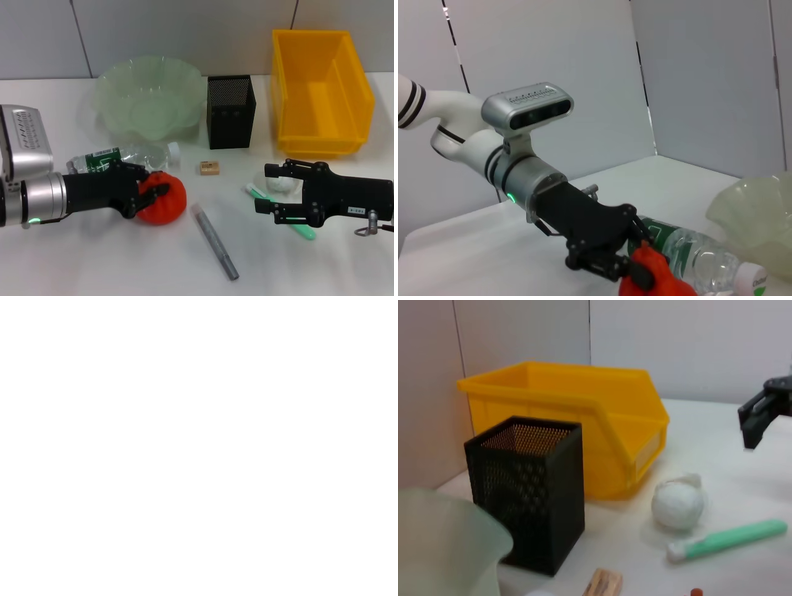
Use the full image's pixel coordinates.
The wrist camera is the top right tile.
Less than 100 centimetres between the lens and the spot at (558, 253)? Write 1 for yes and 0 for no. 1
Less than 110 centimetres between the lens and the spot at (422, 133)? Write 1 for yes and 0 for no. 1
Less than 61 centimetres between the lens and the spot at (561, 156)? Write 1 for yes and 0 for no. 0
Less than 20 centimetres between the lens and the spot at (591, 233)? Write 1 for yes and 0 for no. 0
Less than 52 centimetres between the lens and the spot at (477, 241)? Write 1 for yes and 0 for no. 0
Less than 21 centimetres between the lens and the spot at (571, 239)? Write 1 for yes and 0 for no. 0
